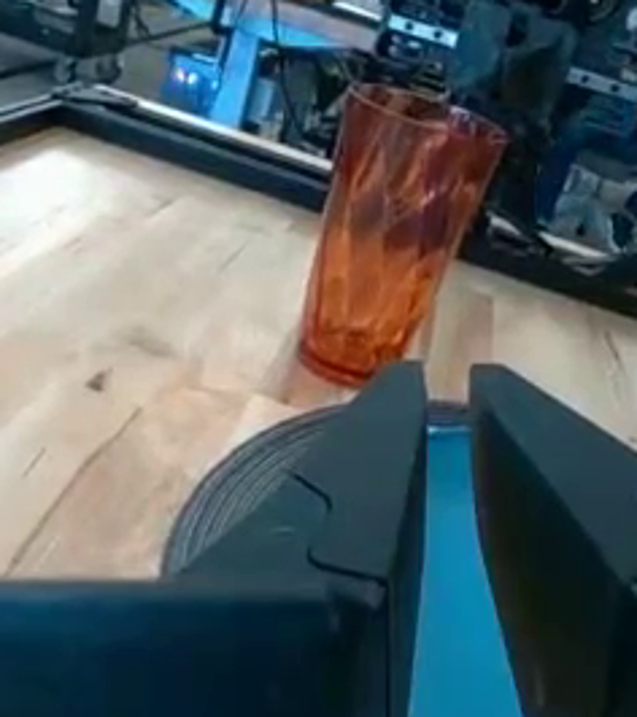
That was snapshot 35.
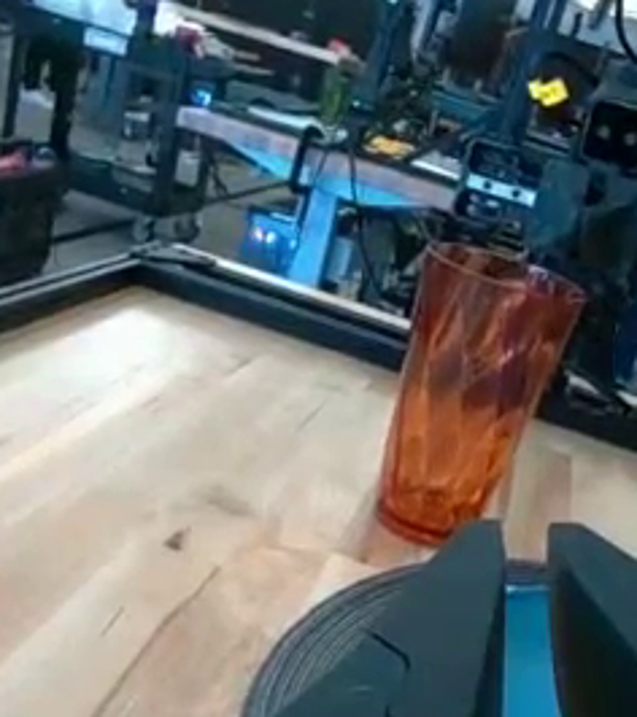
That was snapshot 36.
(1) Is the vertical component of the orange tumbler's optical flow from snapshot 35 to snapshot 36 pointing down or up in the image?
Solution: down
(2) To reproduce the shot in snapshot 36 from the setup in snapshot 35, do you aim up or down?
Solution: up
